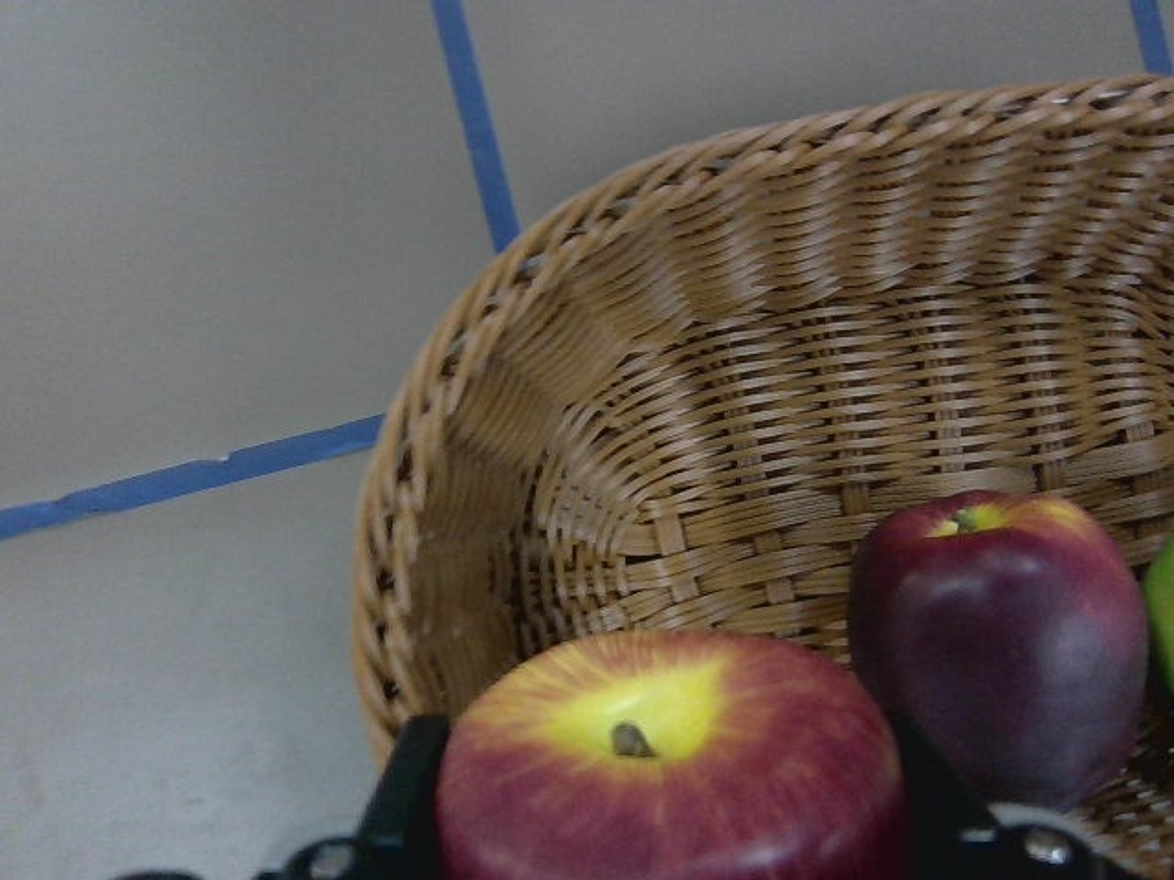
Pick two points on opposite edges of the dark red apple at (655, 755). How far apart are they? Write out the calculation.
Real size ≈ 7.1 cm
Endpoints: (444, 755), (897, 755)
Size in pixels = 897 - 444 = 453 px
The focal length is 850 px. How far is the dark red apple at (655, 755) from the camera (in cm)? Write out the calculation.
Depth = focal length · real size / size in pixels = 850 · 7.1 / 453 = 13.3 cm
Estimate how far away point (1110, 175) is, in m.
0.253
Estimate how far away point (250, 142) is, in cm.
28.1
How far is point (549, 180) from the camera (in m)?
0.288
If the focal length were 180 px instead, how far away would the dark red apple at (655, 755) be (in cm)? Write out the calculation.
Depth = focal length · real size / size in pixels = 180 · 7.1 / 453 = 2.8 cm
